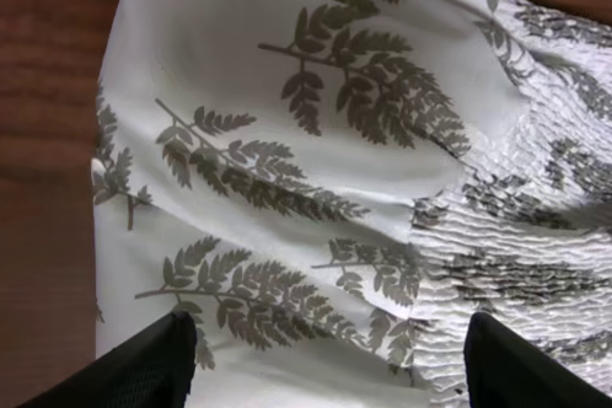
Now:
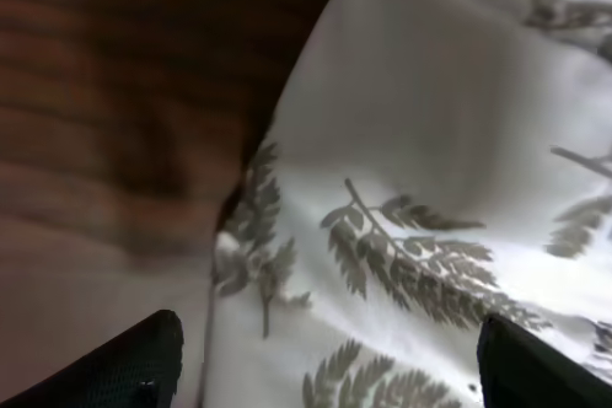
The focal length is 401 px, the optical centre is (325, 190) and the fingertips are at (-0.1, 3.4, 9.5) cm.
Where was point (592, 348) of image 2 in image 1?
[411, 226]
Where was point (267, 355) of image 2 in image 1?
[132, 242]
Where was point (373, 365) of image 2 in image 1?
[229, 256]
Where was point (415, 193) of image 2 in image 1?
[208, 103]
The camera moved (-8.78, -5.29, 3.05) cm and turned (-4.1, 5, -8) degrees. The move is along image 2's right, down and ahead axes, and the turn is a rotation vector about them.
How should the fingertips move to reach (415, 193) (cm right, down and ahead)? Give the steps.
Same point in image 1: (208, 103)
Lens distortion: small
Without the rotation = (208, 103) rotated by (4.1, -5, 8) degrees = (182, 51)
Disparity in x = 182 - 415 = -233 px
Pixels from centre = 182 - 325 = -143 px
Depth = (focal length * move right - pixels from centre * move ahead) / disparity = (401 * (-8.78) - (-143) * 3.05) / (-233) = (-3520.78 - (-436.15)) / (-233) = -3084.63 / (-233) = 13.2 cm
Right of the camera = (x - centre x) * depth / focal length = (415 - 325) * 13.2 / 401 = 3.0 cm
Down from the camera = (y - centre y) * depth / focal length = (193 - 190) * 13.2 / 401 = 0.1 cm
Offset = (right, down, depth) - fingertips = (3.0, 0.1, 13.2) - (-0.1, 3.4, 9.5) = (3.1, -3.3, 3.7) cm
Between the fingers? no
